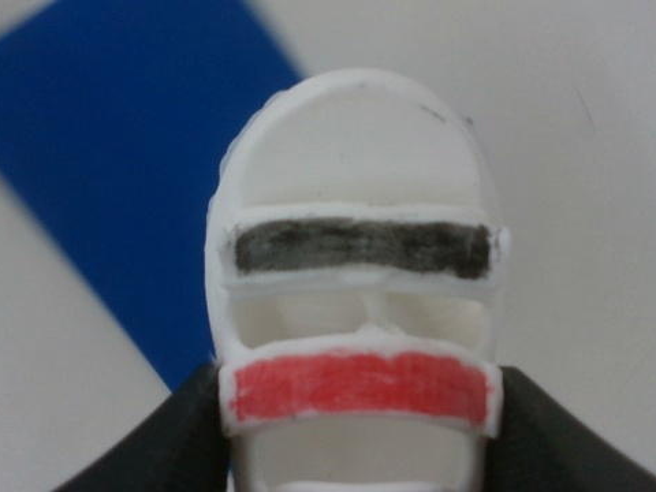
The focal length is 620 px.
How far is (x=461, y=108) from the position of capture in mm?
228

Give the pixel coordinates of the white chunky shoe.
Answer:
(360, 321)

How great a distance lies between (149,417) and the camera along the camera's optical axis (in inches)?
3.63

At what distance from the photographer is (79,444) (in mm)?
205

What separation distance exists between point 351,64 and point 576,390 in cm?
16.6

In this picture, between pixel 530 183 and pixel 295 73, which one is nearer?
pixel 295 73

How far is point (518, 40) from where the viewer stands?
0.756 ft

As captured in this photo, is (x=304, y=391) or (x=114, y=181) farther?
(x=114, y=181)

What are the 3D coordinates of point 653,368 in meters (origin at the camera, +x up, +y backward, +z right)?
(-0.054, -0.277, 0.143)

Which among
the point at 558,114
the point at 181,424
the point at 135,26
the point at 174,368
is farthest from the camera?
the point at 558,114

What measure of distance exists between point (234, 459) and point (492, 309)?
6.00 inches

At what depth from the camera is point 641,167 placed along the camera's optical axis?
257 mm

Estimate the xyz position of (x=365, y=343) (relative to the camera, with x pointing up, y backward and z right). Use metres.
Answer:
(-0.015, -0.095, 0.006)

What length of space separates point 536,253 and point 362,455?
169mm

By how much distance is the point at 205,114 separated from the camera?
7.75 inches

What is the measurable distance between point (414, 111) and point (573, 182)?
161 millimetres

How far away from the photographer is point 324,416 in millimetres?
93

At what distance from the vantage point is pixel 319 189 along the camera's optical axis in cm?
10.3
